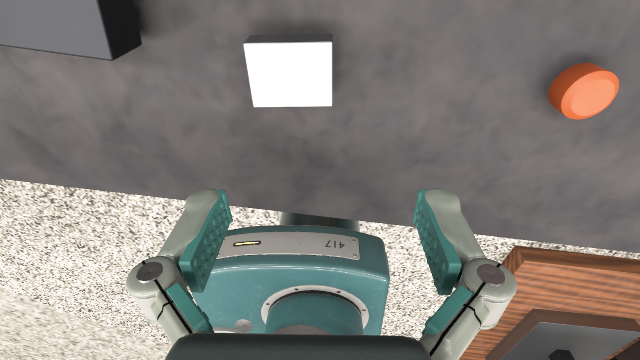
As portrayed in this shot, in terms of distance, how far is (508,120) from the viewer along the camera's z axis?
268 mm

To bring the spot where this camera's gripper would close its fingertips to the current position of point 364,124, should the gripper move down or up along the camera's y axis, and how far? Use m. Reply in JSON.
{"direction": "up", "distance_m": 0.057}

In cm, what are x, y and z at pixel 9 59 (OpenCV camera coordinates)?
(-24.5, -9.5, 24.9)

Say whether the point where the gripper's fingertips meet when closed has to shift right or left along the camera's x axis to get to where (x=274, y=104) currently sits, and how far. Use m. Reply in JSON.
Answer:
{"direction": "left", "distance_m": 0.035}

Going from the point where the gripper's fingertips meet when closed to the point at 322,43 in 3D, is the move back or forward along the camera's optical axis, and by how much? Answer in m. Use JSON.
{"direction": "forward", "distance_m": 0.093}

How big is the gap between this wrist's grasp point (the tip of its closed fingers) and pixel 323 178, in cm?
19.2

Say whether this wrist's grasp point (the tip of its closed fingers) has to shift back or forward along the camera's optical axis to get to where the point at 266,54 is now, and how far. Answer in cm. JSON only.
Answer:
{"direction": "forward", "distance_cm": 9.8}

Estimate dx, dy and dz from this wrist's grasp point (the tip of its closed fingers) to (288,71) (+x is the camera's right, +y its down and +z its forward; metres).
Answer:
(-0.023, -0.086, 0.105)

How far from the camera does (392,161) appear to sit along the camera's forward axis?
297 mm

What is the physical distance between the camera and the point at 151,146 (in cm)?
29.5

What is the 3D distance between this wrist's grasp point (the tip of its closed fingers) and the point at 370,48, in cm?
16.3

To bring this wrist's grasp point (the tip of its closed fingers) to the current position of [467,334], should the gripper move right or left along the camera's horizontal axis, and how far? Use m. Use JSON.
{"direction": "right", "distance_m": 0.034}

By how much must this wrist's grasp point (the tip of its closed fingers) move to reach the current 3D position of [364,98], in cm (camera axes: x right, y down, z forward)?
(3.6, -7.6, 14.0)

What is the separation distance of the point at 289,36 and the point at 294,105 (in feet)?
0.158

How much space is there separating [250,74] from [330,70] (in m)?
0.057

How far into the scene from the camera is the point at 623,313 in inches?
69.10

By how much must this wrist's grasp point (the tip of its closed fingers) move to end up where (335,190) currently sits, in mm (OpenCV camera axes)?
(15, 2, 200)

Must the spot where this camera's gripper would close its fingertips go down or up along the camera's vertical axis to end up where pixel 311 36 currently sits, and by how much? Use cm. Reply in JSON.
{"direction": "up", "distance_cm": 11.0}

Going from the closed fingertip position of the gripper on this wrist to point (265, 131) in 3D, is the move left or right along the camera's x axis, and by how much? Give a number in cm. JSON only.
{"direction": "left", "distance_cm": 4.9}

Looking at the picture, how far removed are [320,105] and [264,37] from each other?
62 mm
